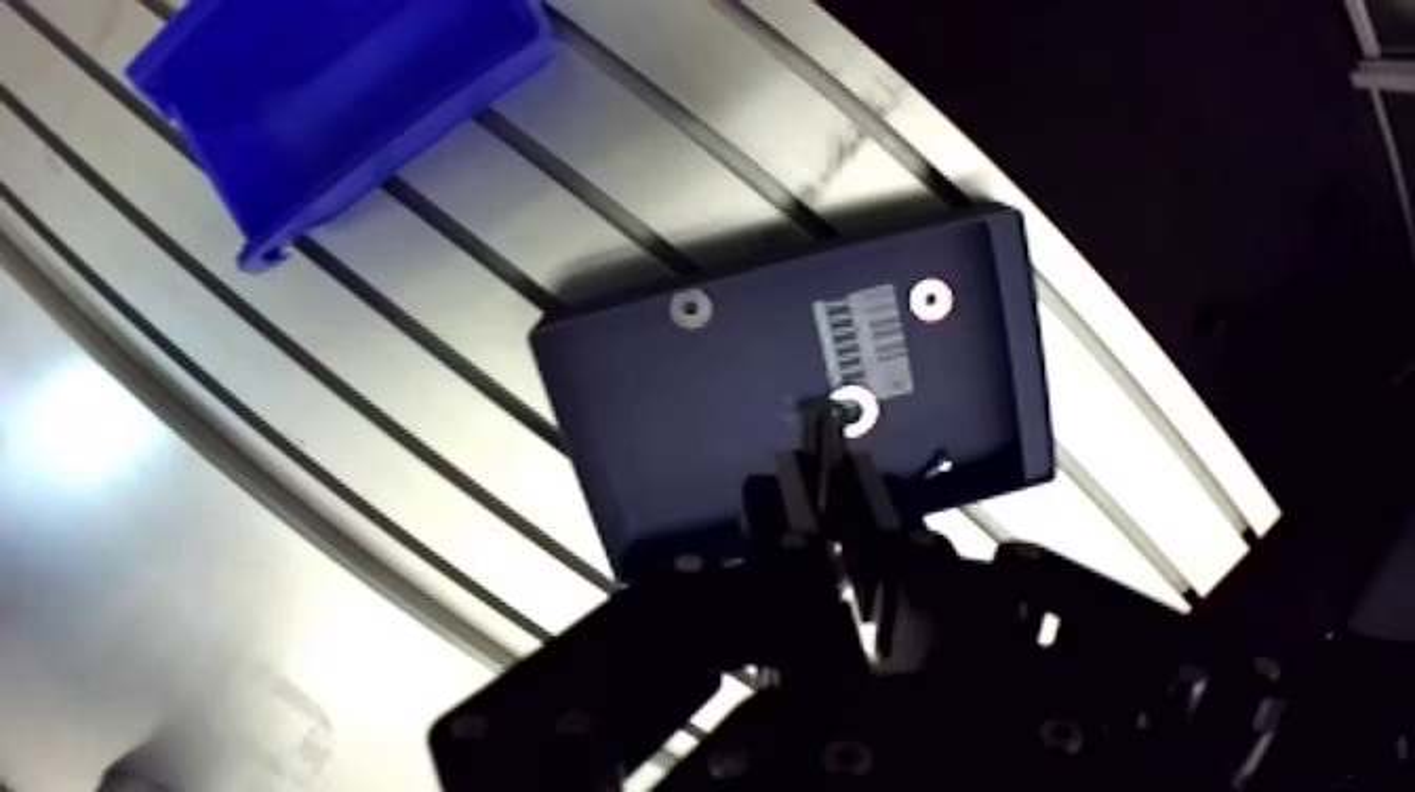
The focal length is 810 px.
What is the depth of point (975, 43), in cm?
113.1
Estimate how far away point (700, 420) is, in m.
0.363
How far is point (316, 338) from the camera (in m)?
0.363
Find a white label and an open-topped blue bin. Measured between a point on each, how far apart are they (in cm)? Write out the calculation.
White label: pixel (858, 321), depth: about 34.2 cm
Open-topped blue bin: pixel (312, 89), depth: about 31.9 cm
Offset across the image: about 26.5 cm
Depth offset = 34.2 - 31.9 = 2.3 cm
Distance = sqrt(offset across the image^2 + depth offset^2) = sqrt(26.5^2 + 2.3^2) = 26.6 cm
